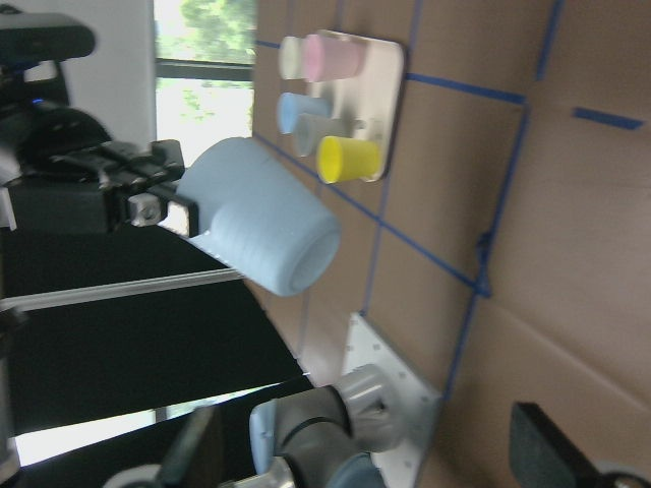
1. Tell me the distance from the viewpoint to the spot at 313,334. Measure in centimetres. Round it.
112 centimetres
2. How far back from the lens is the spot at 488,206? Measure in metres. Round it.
0.59 metres
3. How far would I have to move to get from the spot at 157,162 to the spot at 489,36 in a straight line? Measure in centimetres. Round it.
44 centimetres
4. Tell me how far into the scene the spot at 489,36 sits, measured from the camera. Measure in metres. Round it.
0.56 metres
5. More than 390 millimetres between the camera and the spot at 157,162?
No
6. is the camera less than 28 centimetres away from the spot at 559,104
No
